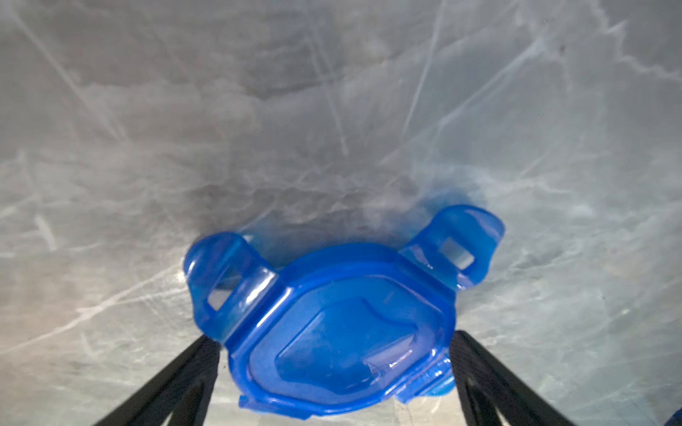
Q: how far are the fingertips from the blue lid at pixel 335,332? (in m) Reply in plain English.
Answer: From the end effector fingertips to the blue lid at pixel 335,332 it is 0.013 meters.
